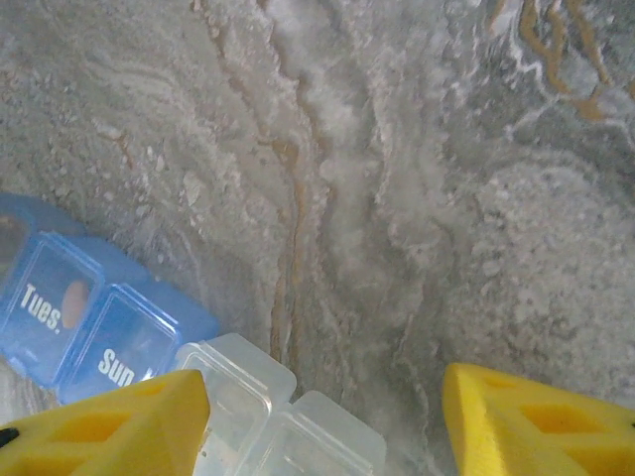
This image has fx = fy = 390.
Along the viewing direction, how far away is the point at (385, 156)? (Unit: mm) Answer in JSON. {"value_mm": 108}
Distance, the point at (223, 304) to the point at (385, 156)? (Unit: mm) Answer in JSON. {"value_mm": 66}
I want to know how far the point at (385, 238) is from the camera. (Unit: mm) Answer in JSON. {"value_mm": 107}
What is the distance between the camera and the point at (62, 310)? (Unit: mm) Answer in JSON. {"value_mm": 110}
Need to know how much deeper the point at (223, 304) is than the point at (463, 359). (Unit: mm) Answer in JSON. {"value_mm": 22}
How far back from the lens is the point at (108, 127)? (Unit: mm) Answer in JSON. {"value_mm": 138}
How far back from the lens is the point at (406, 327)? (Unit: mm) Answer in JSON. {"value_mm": 104}
